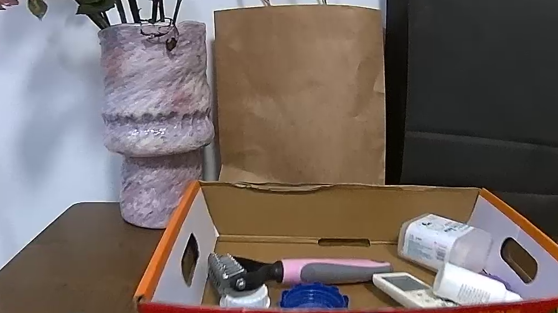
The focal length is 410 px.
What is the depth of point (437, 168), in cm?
42.1
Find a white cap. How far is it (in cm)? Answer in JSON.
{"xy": [259, 296], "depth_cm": 31.4}
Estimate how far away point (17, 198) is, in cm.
63.5
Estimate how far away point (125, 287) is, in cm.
37.2
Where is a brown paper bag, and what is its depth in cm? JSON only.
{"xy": [299, 74], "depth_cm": 45.5}
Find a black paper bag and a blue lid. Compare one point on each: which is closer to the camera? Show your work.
Black paper bag: at (481, 51), depth ≈ 37.3 cm
Blue lid: at (305, 294), depth ≈ 32.0 cm
Depths: 32.0 < 37.3
Closer: blue lid
